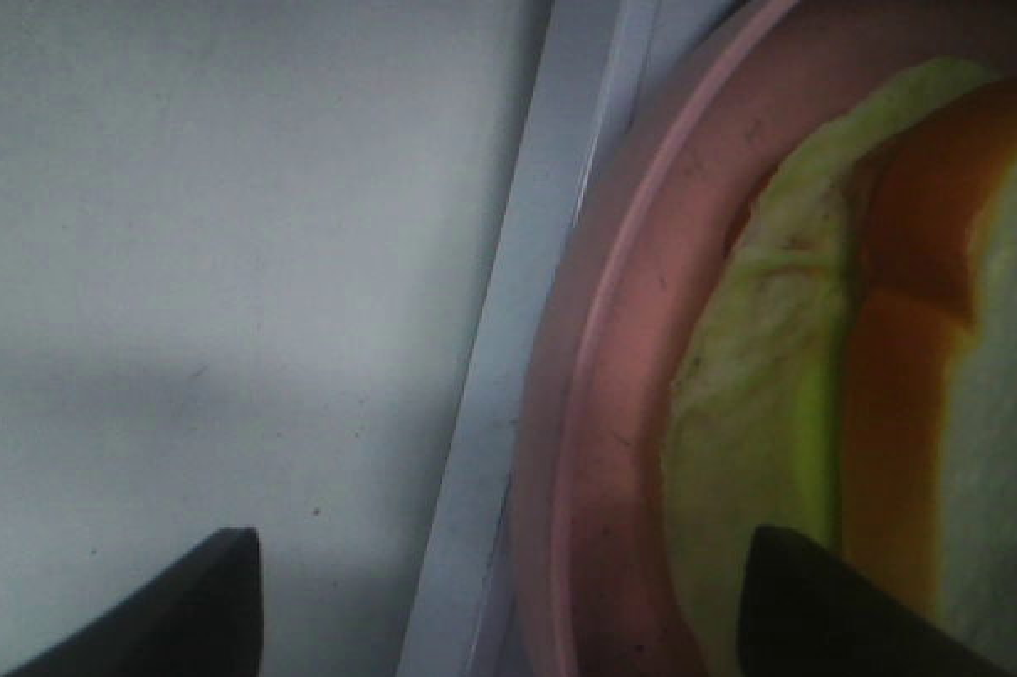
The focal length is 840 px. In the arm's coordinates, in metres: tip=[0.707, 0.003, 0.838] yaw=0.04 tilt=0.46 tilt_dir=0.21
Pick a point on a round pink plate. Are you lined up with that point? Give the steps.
Round pink plate: pixel (619, 671)
Spot straight below the gripper: (329, 406)
Gap right in the image: about 0.034 m
Gap up in the image: about -0.036 m
Image right, in the arm's axes = (cos(yaw), sin(yaw)) = (cos(0.04), sin(0.04)) = (0.999, 0.040)
Image up, in the arm's axes = (-sin(yaw), cos(yaw)) = (-0.040, 0.999)
Move = gap right * image right + gap up * image up = 0.034 * (0.999, 0.040) + (-0.036) * (-0.040, 0.999) = (0.035, -0.035) m
New position = tip + move = (0.707, 0.003) + (0.035, -0.035) = (0.742, -0.032) m
Distance to move = sqrt(0.035^2 + (-0.035)^2) = 0.049 m
Lined up (within 0.02 m)? 0.049 >= 0.02, so no
